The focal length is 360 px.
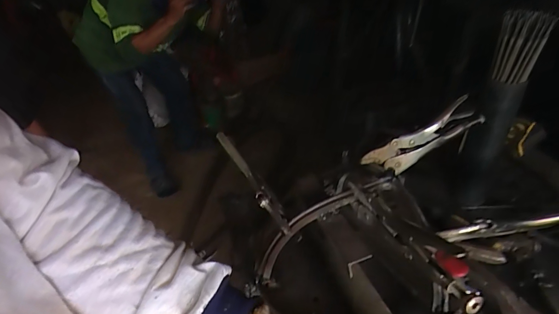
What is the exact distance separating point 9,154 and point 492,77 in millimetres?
515

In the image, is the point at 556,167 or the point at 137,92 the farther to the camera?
the point at 137,92

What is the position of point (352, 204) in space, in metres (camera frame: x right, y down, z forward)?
(0.086, 0.055, 0.423)

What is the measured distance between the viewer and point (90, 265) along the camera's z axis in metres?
0.257

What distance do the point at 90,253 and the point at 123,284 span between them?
32 mm

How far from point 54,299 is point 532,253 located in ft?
1.787

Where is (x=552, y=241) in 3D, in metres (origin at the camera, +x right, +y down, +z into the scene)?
(0.387, 0.120, 0.511)

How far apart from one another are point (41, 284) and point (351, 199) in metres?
0.302

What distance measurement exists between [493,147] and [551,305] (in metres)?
0.206

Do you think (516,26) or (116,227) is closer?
(116,227)

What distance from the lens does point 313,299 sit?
1.514ft

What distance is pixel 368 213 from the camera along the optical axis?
39.1cm

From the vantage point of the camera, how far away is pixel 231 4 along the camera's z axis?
177.2 cm

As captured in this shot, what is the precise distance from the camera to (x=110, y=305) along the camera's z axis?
26.2 cm

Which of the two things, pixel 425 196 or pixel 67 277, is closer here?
pixel 67 277

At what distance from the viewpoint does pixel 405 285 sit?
1.423 feet

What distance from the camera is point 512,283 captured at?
0.462 metres

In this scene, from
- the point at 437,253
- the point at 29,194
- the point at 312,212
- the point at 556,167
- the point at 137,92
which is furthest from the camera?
the point at 137,92

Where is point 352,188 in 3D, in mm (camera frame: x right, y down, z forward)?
(84, 36, 412)

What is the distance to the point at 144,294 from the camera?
10.11 inches

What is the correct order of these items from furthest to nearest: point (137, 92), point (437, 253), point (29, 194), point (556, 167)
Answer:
1. point (137, 92)
2. point (556, 167)
3. point (437, 253)
4. point (29, 194)

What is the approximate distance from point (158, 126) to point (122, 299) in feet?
6.305

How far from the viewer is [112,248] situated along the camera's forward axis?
0.265m
